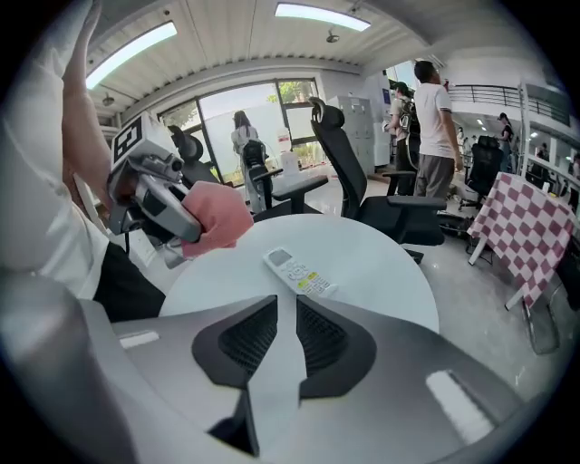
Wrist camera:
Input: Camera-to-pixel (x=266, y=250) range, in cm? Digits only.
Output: 31
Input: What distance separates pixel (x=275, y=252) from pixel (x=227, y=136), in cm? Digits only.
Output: 327
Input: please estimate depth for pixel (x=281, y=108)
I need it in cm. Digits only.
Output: 248
